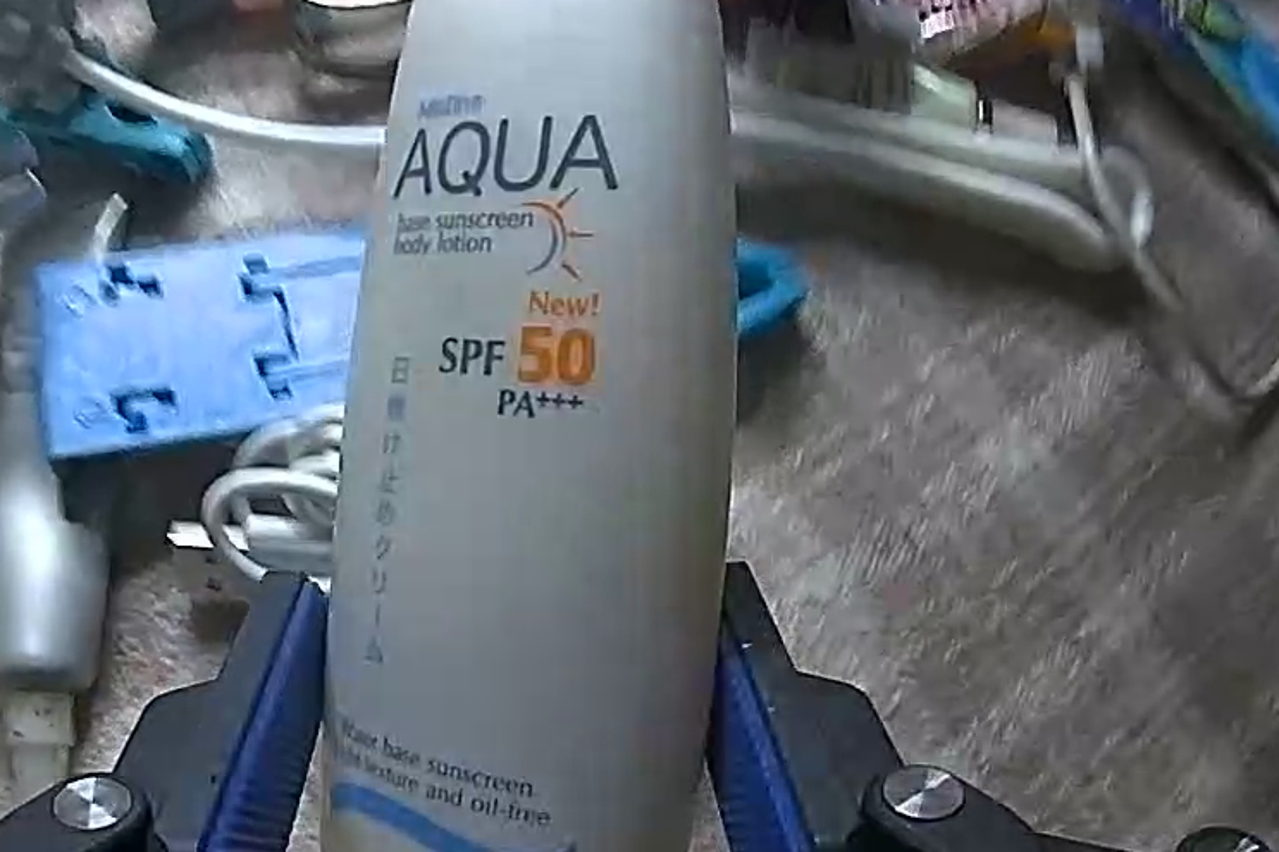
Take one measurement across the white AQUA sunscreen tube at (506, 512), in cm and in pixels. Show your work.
True span ≈ 3.9 cm
Endpoints: (338, 497), (728, 533)
Span in pixels = √((728 − 338)² + (533 − 497)²) = 392 px
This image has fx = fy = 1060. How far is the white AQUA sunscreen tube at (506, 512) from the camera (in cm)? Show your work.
Depth = focal length × true span / span in pixels = 1060 × 3.9 / 392 = 10.5 cm
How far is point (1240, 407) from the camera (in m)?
0.186
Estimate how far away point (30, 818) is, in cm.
7.1
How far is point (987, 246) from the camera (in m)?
0.200
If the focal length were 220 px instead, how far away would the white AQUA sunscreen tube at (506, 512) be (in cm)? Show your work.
Depth = focal length × true span / span in pixels = 220 × 3.9 / 392 = 2.2 cm
